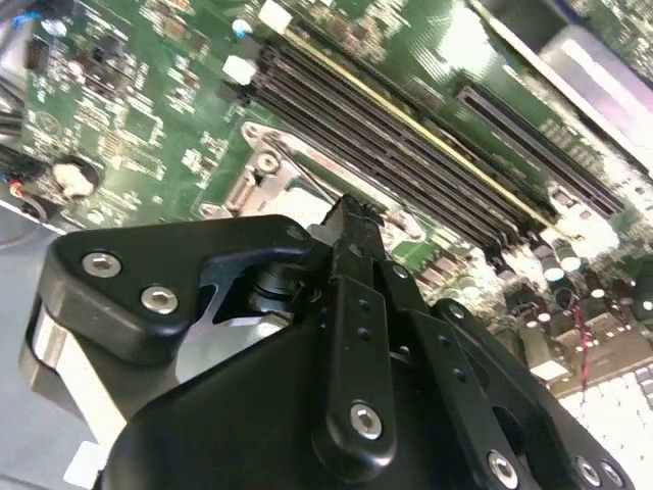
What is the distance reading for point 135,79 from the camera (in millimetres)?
172

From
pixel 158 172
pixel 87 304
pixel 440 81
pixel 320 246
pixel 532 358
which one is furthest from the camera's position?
pixel 532 358

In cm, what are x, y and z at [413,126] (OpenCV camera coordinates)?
(3.6, -4.8, 16.5)

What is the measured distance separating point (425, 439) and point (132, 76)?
17.6 cm

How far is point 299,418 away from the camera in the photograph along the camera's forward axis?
6.6cm

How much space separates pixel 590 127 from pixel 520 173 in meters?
0.086

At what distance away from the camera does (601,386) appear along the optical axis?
0.668 ft

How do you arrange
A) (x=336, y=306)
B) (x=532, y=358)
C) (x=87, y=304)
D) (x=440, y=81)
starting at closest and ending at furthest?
(x=87, y=304) < (x=336, y=306) < (x=440, y=81) < (x=532, y=358)

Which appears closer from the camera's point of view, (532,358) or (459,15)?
(459,15)

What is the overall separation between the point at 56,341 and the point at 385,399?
0.058 meters

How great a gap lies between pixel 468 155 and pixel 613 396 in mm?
141

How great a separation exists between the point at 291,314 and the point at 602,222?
15.8 cm

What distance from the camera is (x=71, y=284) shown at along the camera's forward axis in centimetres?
6.5

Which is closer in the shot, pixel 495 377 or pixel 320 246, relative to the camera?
pixel 495 377

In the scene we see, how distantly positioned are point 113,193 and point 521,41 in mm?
204

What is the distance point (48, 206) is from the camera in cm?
22.4

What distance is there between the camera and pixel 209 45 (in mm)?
158

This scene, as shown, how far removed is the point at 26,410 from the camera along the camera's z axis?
17.4cm

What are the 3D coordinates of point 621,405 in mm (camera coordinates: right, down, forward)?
(143, 78, 192)

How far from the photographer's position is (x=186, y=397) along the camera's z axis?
60mm

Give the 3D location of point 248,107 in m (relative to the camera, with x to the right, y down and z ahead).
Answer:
(-0.033, -0.058, 0.173)

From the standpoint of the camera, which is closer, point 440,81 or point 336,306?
point 336,306

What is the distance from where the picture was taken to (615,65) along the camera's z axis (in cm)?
8.3
